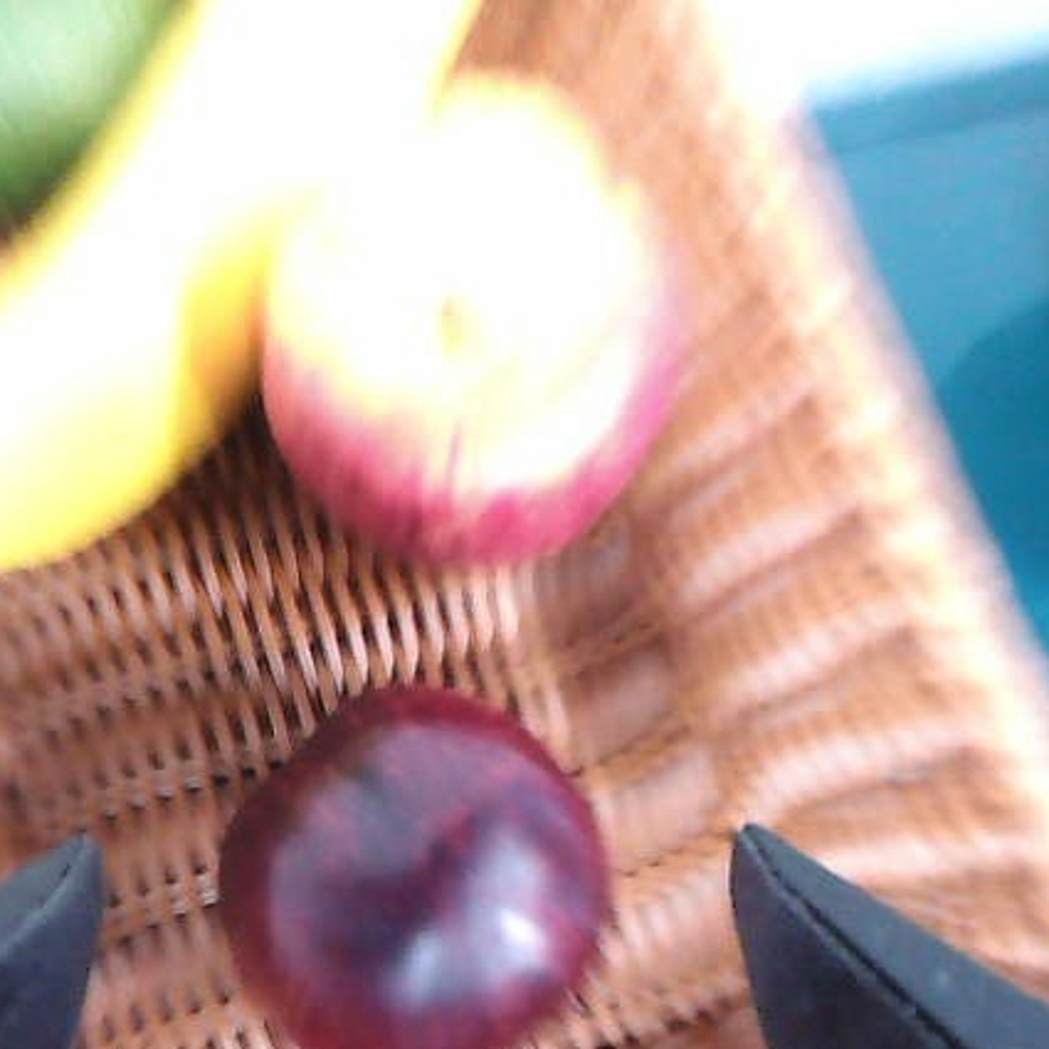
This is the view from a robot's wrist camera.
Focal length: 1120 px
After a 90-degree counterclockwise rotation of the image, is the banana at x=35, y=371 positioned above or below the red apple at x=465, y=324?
below

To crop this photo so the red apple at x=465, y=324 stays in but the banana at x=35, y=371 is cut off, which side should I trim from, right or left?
left

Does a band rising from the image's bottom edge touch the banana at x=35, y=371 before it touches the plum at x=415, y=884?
no

